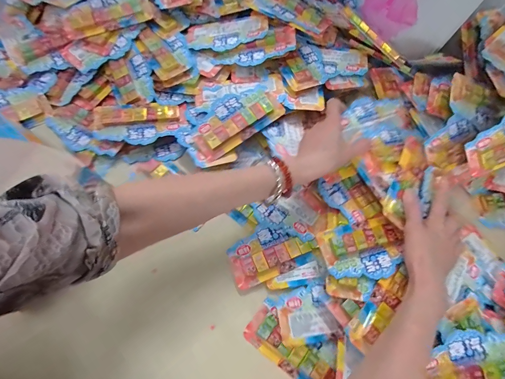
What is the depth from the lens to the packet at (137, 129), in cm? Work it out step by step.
Opposite edges: (97, 139), (184, 118)
True span across the line of sight ≈ 14.4 cm
Span in pixels = sqrt((184 - 97)^2 + (139 - 118)^2) = 89 px
Focal length ≈ 270 px
Distance = focal length * true span / span in pixels = 270 * 14.4 / 89 = 43.7 cm
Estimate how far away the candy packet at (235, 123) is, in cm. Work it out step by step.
Opposite edges: (194, 145), (271, 93)
True span across the line of sight ≈ 14.5 cm
Span in pixels = sqrt((271 - 194)^2 + (145 - 93)^2) = 93 px
Distance = focal length * true span / span in pixels = 270 * 14.5 / 93 = 42.1 cm
